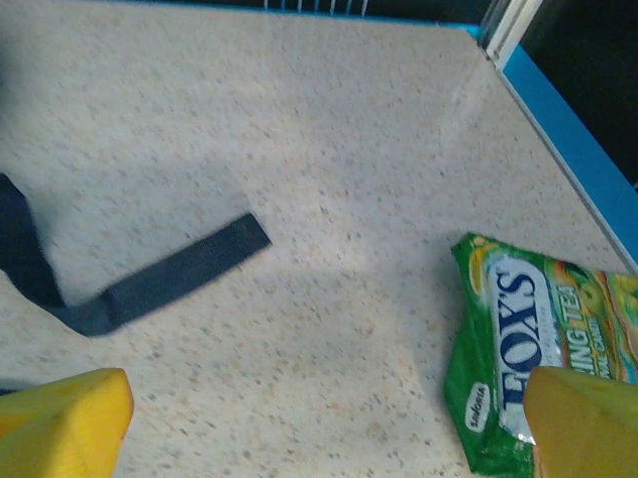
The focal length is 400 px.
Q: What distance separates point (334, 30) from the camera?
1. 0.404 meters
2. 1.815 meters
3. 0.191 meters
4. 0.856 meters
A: 1
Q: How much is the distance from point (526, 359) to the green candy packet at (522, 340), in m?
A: 0.010 meters.
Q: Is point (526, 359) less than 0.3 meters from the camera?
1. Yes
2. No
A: 1
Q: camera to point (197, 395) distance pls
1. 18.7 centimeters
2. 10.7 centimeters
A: 1
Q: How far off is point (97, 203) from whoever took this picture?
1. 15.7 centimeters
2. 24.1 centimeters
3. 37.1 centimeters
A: 2
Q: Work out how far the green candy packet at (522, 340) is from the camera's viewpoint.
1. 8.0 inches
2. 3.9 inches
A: 1
